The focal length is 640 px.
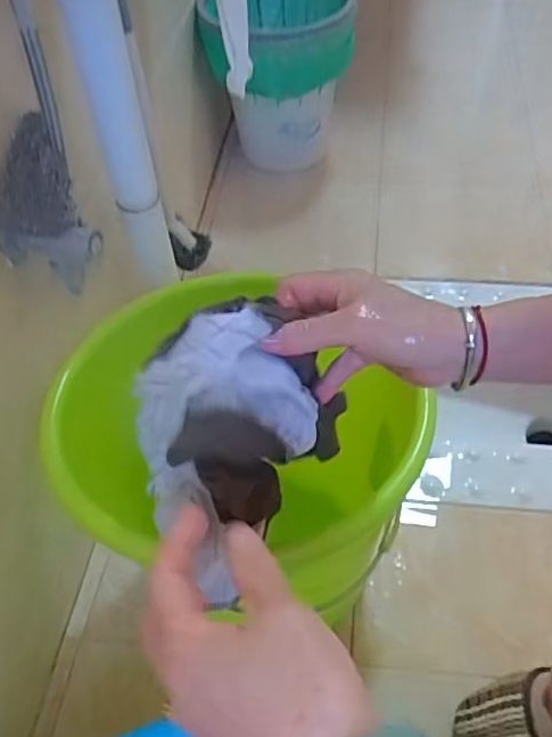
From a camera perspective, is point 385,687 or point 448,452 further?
point 448,452

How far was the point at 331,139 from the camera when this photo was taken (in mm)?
1208

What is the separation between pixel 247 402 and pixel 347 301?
86 millimetres

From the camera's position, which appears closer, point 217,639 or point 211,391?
point 217,639

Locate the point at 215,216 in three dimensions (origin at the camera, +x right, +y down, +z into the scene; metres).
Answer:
(-0.116, -0.293, 1.296)

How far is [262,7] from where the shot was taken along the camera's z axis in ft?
3.74

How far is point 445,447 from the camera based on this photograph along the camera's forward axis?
0.87m

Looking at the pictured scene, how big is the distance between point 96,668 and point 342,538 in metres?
0.40

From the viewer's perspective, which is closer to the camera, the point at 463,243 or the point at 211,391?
the point at 211,391

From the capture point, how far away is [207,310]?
0.39 m

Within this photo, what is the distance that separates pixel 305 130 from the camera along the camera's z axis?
3.839 ft

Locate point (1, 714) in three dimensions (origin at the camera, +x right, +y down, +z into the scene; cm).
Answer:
(-25.5, 32.3, 59.5)

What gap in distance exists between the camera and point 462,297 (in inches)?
41.45

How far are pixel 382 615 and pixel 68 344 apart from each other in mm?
491

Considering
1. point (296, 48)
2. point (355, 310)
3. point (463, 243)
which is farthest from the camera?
point (463, 243)

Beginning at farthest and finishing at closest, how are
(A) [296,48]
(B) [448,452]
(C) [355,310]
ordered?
(A) [296,48] > (B) [448,452] > (C) [355,310]

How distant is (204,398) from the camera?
0.39 m

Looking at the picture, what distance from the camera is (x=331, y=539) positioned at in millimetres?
452

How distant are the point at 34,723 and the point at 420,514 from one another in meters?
0.48

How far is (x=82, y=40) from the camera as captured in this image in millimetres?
652

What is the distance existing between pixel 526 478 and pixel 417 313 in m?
0.54

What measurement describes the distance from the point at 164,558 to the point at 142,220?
21.61 inches

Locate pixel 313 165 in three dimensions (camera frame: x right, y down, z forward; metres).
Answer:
(0.071, -0.372, 1.224)
